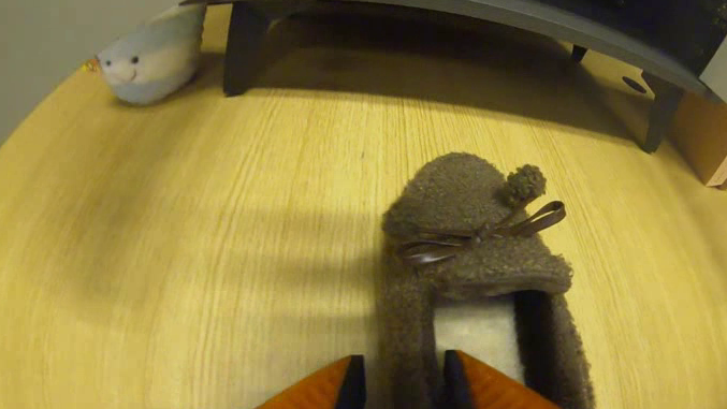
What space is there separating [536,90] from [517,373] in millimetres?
373

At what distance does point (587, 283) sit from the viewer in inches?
8.24

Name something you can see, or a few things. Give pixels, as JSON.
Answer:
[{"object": "brown fleecy shoe", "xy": [474, 269]}, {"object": "pale wooden floor", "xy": [144, 248]}]

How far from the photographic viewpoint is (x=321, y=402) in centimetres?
10.6

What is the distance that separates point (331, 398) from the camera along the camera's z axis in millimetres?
109

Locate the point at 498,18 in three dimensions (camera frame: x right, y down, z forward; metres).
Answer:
(0.102, -0.168, 0.219)

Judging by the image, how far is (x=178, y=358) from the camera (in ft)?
0.52

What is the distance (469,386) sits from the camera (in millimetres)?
109

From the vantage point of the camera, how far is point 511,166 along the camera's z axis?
274mm

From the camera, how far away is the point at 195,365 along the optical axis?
0.517ft

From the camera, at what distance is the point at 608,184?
284 mm

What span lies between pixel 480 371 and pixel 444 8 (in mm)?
267

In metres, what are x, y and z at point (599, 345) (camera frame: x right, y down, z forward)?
(0.160, 0.112, 0.177)

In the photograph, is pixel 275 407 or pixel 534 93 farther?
pixel 534 93

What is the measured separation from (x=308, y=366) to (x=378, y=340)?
0.139ft
